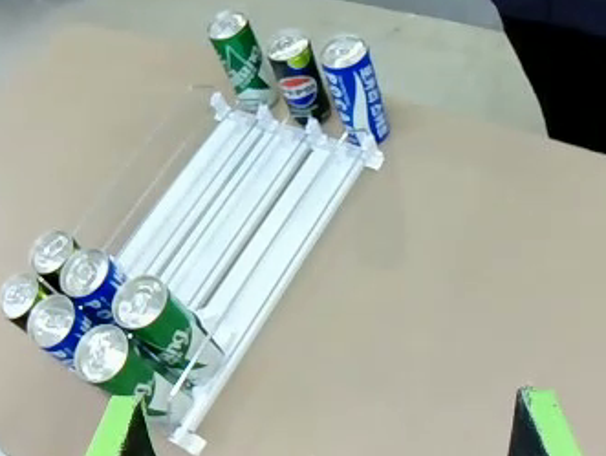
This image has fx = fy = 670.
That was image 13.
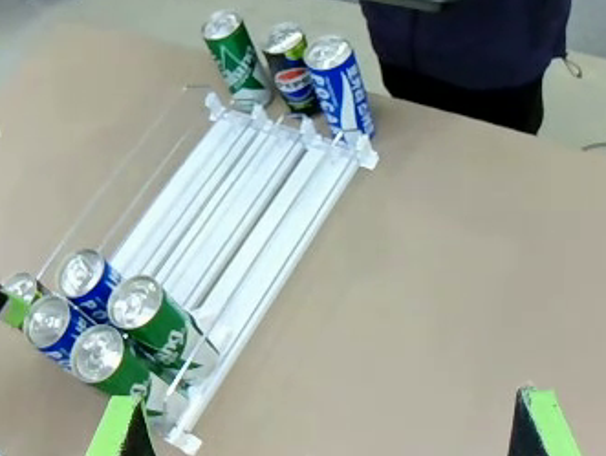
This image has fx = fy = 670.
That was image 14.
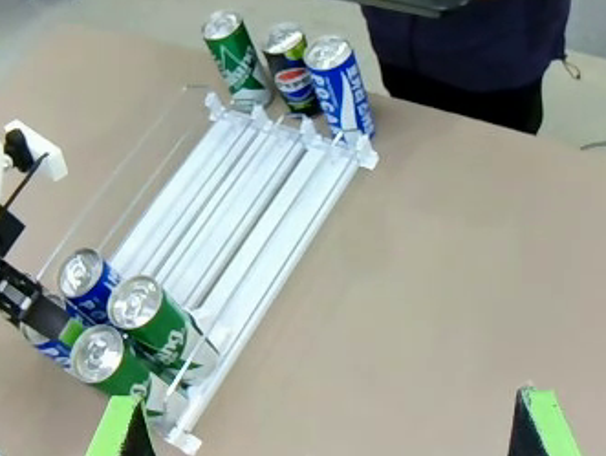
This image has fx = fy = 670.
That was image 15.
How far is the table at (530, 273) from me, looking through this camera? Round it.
61 cm

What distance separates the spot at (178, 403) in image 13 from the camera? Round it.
68 cm

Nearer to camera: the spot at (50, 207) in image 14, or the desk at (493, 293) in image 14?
The desk at (493, 293) in image 14

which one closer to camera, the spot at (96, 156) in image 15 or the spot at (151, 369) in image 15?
The spot at (151, 369) in image 15

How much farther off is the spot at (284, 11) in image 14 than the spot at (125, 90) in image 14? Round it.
119 cm

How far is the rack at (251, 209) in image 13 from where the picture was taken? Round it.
79 cm

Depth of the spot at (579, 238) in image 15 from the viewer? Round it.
60 cm

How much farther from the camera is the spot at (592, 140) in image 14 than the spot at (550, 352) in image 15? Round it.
112 cm

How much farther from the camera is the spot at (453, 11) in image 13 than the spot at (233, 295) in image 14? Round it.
133 cm

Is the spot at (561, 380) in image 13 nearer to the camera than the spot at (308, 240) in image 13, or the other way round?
The spot at (561, 380) in image 13

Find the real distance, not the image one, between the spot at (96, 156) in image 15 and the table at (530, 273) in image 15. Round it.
69 cm

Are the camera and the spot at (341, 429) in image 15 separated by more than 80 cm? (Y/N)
N

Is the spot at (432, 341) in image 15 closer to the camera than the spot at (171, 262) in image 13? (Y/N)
Y

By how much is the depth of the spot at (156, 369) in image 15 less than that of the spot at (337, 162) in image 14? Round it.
16 cm

